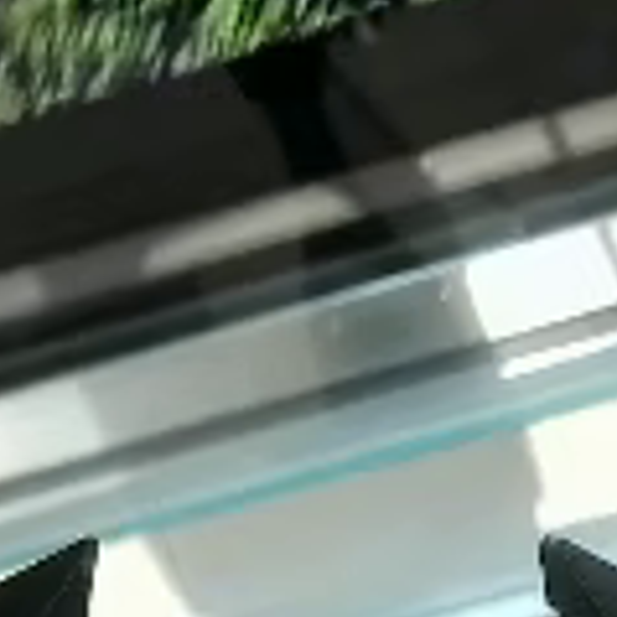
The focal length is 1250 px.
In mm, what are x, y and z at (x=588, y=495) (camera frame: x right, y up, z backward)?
(84, -56, -375)

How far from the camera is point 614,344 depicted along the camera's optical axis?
0.35m

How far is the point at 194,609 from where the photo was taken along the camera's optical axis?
38.7cm

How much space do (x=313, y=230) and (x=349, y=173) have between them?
0.02 m

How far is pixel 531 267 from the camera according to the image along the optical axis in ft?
1.12

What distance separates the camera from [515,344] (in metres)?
0.35

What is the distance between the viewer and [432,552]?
0.38 m

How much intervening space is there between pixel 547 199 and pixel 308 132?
6.7cm

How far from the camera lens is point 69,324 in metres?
0.34

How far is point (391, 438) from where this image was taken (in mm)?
363

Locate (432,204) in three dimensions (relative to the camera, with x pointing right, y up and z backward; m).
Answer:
(0.033, 0.028, -0.334)

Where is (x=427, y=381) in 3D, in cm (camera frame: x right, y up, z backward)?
(3.4, -2.1, -35.5)

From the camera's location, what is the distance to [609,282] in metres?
0.34

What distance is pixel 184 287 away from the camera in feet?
1.12

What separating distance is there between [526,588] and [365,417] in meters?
0.08
